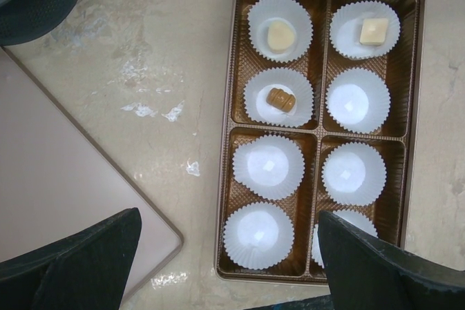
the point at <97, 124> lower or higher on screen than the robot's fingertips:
higher
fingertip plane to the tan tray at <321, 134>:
15.2 cm
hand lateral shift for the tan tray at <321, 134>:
right: 8.9 cm
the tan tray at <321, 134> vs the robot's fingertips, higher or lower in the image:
higher
